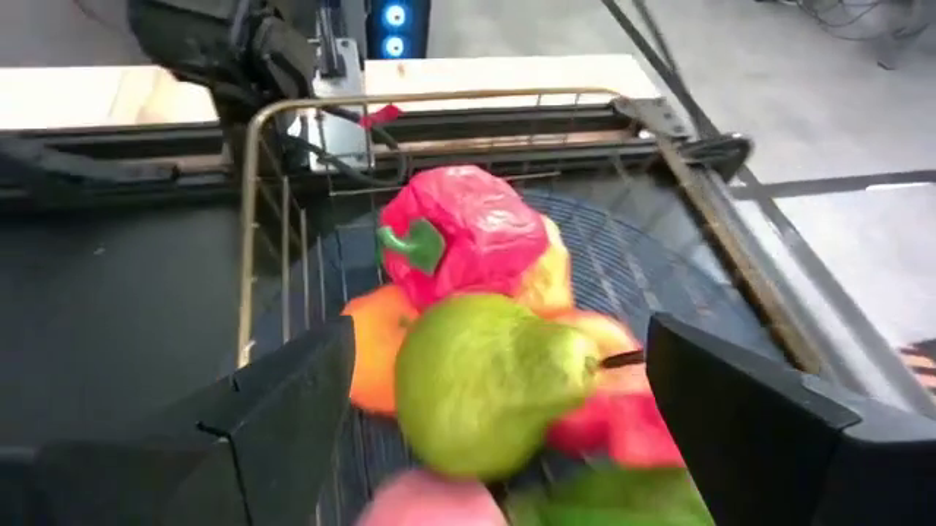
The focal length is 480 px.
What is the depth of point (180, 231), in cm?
31.7
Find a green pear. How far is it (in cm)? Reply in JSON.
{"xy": [490, 382], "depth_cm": 16.5}
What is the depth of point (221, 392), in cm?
6.9
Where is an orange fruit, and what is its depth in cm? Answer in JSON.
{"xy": [378, 351], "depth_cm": 22.1}
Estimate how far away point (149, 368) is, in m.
0.261
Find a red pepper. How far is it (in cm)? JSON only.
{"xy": [468, 233], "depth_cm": 19.5}
